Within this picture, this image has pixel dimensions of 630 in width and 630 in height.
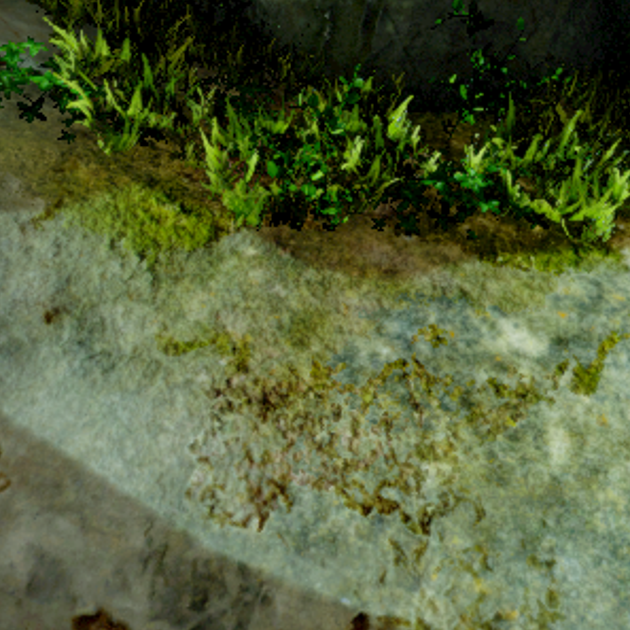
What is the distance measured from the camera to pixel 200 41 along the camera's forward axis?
17.7 feet

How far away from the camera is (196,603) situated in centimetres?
301

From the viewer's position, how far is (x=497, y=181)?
447 cm

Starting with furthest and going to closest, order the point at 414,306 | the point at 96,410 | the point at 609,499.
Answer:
the point at 414,306 → the point at 96,410 → the point at 609,499

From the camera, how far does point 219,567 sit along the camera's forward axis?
3.09m

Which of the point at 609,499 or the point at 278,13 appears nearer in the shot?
the point at 609,499

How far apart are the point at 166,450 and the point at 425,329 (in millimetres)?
1477

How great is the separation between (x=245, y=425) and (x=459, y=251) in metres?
1.72

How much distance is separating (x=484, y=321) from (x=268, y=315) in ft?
4.04

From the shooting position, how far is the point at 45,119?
456cm

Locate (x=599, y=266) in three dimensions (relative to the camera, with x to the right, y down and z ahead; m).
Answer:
(1.82, -0.31, 4.09)

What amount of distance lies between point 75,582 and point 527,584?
74.5 inches

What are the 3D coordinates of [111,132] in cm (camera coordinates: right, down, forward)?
(-124, -116, 439)

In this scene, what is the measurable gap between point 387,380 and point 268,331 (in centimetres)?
71

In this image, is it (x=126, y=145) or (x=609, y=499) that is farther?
(x=126, y=145)

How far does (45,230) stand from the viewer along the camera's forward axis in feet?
13.5

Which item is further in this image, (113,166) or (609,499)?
(113,166)

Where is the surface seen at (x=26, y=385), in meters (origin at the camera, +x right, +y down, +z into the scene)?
(-1.35, 0.32, 3.56)

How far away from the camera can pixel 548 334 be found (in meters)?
3.77

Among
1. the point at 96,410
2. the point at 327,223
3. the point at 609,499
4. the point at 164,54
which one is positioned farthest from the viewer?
the point at 164,54

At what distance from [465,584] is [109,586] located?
4.88 feet

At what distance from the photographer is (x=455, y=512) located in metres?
3.18

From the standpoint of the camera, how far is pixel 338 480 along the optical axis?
10.8 ft
